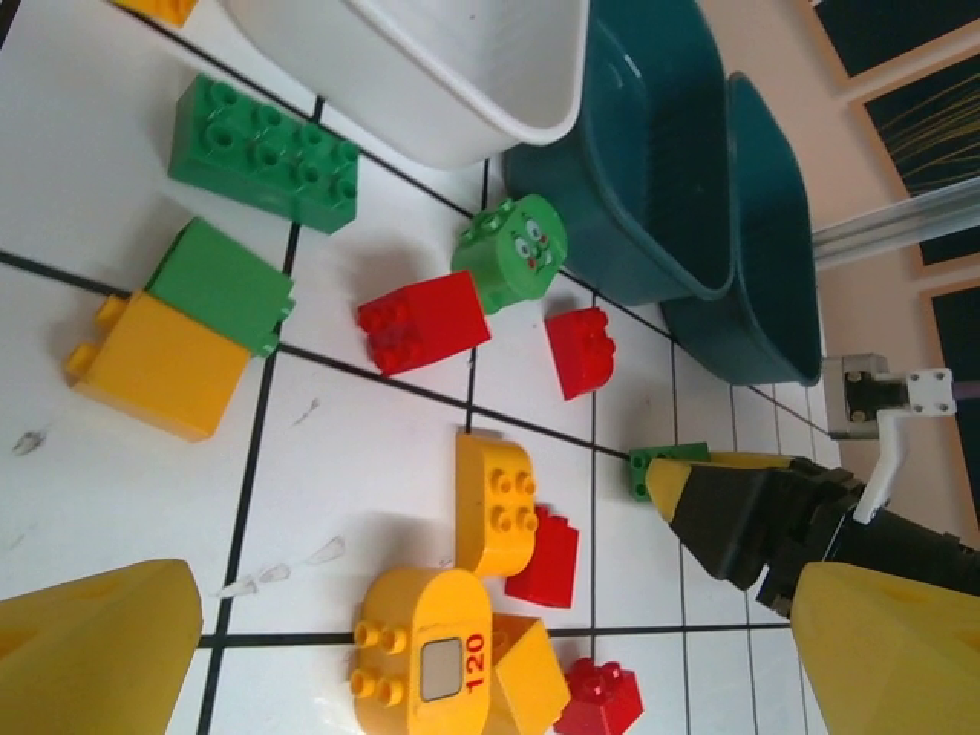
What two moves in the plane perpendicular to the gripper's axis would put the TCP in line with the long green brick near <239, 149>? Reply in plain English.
The sideways and vertical offset from the gripper's axis to the long green brick near <239, 149> is 86 millimeters to the left and 49 millimeters up.
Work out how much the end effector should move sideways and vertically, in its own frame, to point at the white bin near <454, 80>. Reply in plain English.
To center the white bin near <454, 80> on the tool axis, the gripper moves 15 millimeters to the left and 69 millimeters up.
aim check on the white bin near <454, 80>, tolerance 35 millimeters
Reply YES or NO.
NO
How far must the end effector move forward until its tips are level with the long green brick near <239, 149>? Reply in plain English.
Along the gripper's pointing direction, the long green brick near <239, 149> lies ahead of the fingertips by 147 millimeters.
